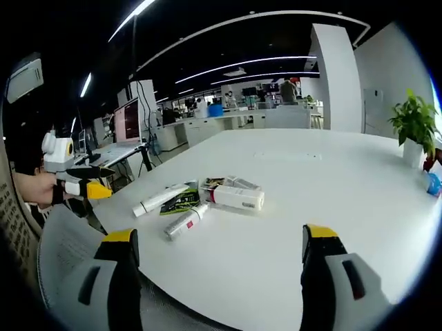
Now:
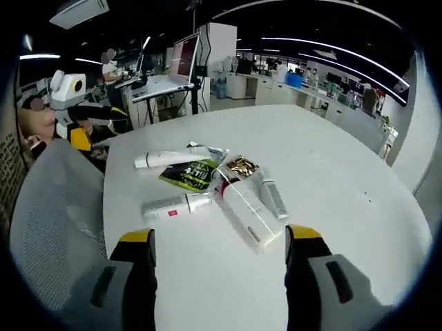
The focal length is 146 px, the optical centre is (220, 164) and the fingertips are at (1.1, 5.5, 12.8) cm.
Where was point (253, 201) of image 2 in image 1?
[234, 190]
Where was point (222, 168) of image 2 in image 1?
[202, 187]
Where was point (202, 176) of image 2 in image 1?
[191, 199]
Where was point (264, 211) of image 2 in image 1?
[245, 190]
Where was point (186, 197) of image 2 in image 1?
[192, 209]
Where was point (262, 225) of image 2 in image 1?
[248, 197]
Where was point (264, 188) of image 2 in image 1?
[236, 183]
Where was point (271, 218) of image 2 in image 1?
[251, 192]
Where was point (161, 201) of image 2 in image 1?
[177, 219]
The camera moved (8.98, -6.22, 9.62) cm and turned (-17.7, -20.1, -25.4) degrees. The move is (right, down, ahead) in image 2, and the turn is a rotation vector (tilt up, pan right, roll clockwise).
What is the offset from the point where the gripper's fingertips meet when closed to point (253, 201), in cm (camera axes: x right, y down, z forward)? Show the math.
Same point in image 1: (234, 190)
Lens distortion: small
With the camera's turn undone = (234, 190) rotated by (17.7, 20.1, 25.4) degrees = (284, 162)
Disparity in y = 162 - 201 = -39 px
Pixels from centre = 162 - 164 = -2 px
Depth = (focal length * move down - pixels from centre * move ahead) / disparity = (146 * (-6.22) - (-2) * 9.62) / (-39) = (-908.12 - (-19.24)) / (-39) = -888.88 / (-39) = 22.8 cm
Right of the camera: about 5.4 cm
Down from the camera: about 6.0 cm
Offset = (right, down, depth) - fingertips = (5.4, 6.0, 22.8) - (1.1, 5.5, 12.8) = (4.3, 0.5, 10.0) cm
Between the fingers? no
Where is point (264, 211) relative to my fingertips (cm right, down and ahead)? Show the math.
Same point in image 1: (245, 190)
Lens distortion: small
With the camera's turn undone = (245, 190) rotated by (17.7, 20.1, 25.4) degrees = (296, 167)
Disparity in y = 167 - 211 = -44 px
Pixels from centre = 167 - 164 = 3 px
Depth = (focal length * move down - pixels from centre * move ahead) / disparity = (146 * (-6.22) - 3 * 9.62) / (-44) = (-908.12 - 28.86) / (-44) = -936.98 / (-44) = 21.3 cm
Right of the camera: about 7.0 cm
Down from the camera: about 7.3 cm
Offset = (right, down, depth) - fingertips = (7.0, 7.3, 21.3) - (1.1, 5.5, 12.8) = (5.9, 1.8, 8.5) cm
Between the fingers? no
